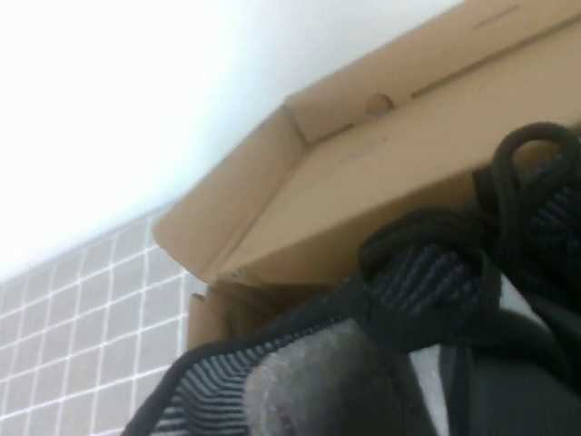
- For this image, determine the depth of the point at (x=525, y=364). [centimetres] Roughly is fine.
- About 8 cm
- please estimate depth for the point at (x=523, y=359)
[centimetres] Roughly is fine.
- About 9 cm
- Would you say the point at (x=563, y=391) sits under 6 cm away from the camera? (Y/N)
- N
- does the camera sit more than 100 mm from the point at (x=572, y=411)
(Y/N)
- N
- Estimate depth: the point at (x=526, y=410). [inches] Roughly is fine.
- About 3 in
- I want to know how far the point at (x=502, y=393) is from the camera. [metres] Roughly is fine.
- About 0.08 m
